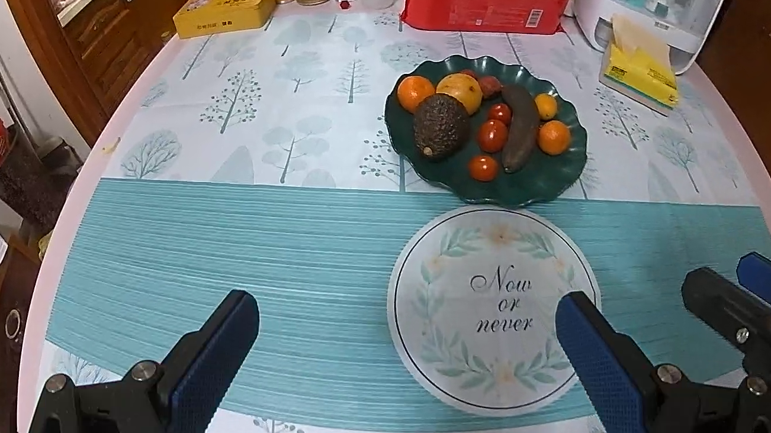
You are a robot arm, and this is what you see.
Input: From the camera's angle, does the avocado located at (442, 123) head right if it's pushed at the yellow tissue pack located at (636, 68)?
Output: Yes.
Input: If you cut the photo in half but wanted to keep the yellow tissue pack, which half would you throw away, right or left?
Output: Left.
